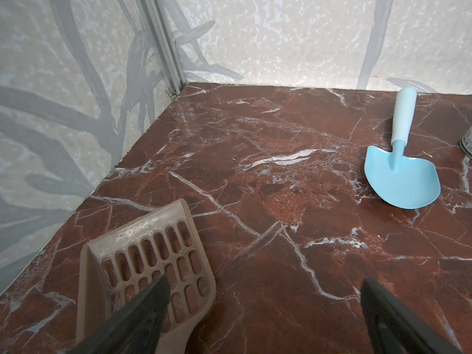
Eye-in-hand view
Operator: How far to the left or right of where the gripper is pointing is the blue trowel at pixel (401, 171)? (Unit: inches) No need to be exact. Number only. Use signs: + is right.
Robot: 6
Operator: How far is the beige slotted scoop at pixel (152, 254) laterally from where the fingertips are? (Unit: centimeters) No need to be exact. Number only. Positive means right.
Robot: -10
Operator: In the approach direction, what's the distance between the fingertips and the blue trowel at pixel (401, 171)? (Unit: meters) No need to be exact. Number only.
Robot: 0.13
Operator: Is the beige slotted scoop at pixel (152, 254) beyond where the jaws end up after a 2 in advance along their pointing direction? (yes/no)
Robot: yes
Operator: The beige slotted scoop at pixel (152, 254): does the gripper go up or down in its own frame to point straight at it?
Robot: down
